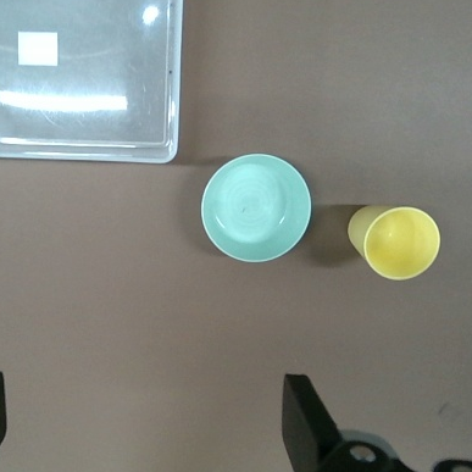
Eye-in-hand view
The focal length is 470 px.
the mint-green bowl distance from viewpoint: 0.561 metres
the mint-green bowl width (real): 0.122 metres
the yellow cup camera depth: 0.530 metres
